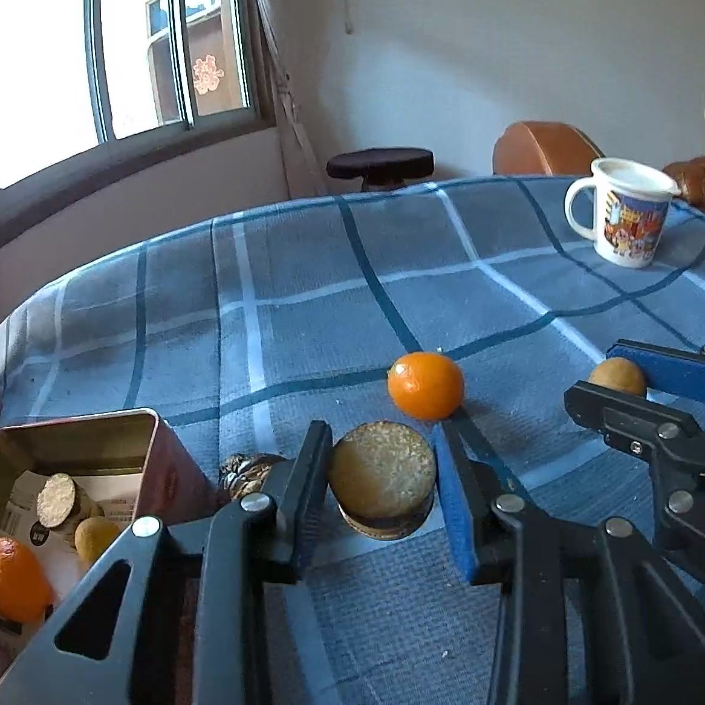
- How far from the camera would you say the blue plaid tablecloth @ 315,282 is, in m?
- 0.306 m
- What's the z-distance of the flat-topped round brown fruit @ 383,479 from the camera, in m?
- 0.104 m
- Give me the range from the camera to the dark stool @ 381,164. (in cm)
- 183.1 cm
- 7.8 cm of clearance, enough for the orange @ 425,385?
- Yes
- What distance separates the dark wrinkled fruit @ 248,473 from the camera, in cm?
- 14.4 cm
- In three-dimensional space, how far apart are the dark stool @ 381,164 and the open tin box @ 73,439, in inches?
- 76.7 in
